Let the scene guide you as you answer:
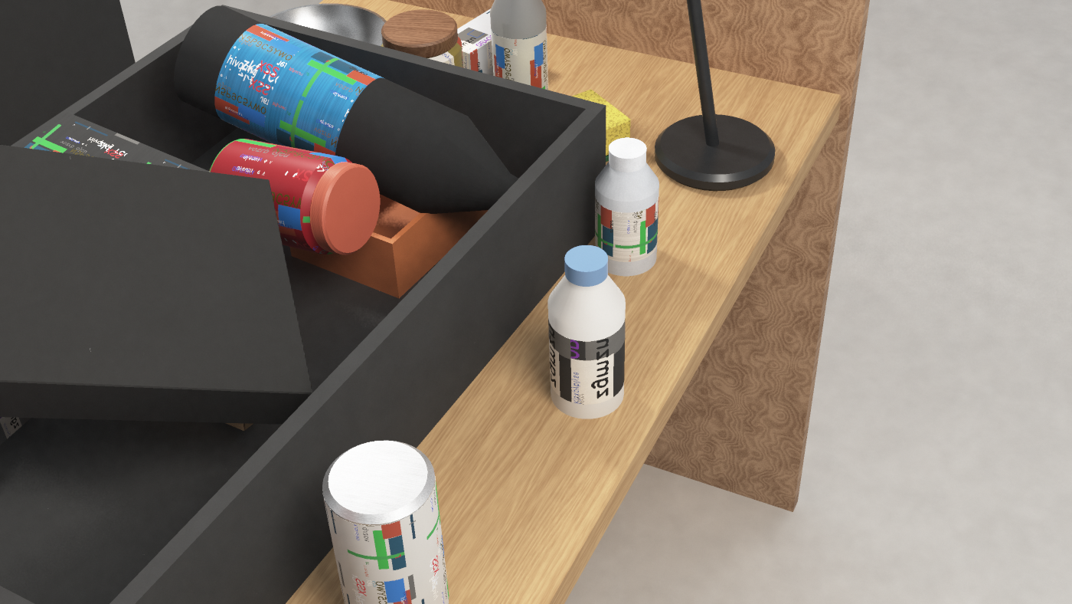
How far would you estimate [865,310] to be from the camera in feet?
6.573

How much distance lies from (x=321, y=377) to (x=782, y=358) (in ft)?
2.304

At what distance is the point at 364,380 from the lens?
0.865 meters

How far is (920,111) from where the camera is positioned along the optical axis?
242.1cm

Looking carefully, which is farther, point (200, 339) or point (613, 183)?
point (613, 183)

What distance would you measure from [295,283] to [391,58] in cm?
21.5

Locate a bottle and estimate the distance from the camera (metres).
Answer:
(627, 209), 1.063 metres

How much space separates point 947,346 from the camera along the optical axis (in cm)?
193.5

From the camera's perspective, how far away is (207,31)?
108.7 cm

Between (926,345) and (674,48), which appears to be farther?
(926,345)

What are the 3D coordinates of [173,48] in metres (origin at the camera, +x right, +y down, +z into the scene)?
(-0.322, -0.225, 1.183)

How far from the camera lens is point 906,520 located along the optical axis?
1689mm

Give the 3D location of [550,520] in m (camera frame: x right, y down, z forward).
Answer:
(0.010, 0.148, 0.907)

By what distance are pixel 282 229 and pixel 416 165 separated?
11.9 centimetres

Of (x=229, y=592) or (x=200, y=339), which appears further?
(x=200, y=339)

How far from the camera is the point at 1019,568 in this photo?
5.335ft

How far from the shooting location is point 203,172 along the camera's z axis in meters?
0.952

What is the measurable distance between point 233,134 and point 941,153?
143.6cm
